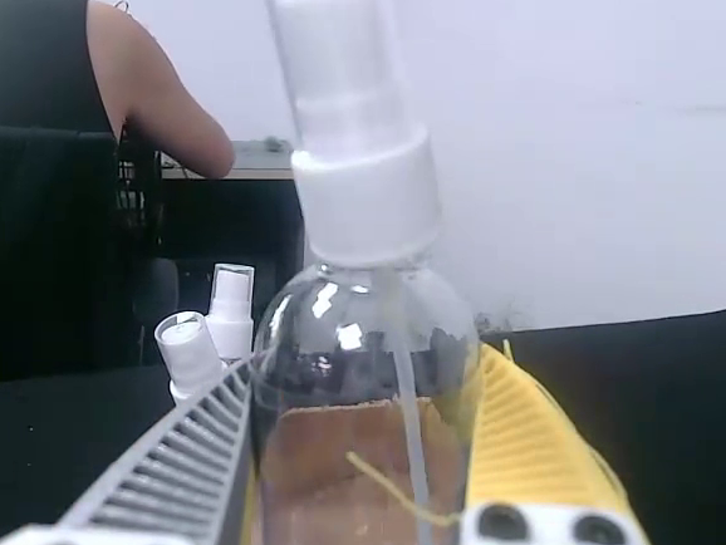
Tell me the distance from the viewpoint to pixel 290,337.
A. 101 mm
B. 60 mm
A
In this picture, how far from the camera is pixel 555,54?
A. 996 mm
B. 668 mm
A
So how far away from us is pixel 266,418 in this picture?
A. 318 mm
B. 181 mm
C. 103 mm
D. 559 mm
C
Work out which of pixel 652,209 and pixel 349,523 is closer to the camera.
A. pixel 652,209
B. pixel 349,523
B
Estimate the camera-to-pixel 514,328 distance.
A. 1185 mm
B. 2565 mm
A
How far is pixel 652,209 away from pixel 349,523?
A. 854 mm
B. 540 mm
A
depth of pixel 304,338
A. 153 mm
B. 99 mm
B
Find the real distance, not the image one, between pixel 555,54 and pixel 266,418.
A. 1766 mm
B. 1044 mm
B
